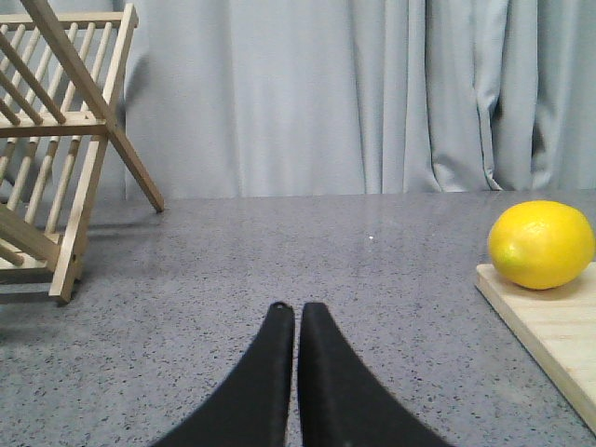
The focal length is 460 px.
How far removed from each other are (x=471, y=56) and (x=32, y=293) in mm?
599

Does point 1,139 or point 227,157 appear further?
point 227,157

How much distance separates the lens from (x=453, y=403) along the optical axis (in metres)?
0.26

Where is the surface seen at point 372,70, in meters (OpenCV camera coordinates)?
(0.108, -0.198, 0.677)

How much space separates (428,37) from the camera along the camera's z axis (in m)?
0.65

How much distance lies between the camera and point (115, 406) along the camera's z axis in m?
0.27

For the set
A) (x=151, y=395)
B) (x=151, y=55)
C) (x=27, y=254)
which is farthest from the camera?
(x=151, y=55)

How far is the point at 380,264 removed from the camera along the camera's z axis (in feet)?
1.47

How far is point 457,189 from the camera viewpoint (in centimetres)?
71.5

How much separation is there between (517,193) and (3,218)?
641 mm

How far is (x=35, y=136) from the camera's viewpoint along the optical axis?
0.47 m

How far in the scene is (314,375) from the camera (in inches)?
3.26

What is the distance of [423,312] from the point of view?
0.36 metres

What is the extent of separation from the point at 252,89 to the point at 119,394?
1.641 feet

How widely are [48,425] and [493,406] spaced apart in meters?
0.24

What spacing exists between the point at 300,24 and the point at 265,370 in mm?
635

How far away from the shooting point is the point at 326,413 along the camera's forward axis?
67mm

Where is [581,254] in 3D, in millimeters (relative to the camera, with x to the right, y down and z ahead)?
(196, 35, 321)

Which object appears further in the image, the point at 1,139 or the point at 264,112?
the point at 264,112

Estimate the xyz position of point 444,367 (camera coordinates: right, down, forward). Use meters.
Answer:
(0.092, 0.102, 0.290)

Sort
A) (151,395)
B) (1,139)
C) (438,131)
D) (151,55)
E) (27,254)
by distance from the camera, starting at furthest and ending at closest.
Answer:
(438,131) → (151,55) → (1,139) → (27,254) → (151,395)

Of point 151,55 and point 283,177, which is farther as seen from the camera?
point 283,177

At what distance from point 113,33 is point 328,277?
1.421 ft
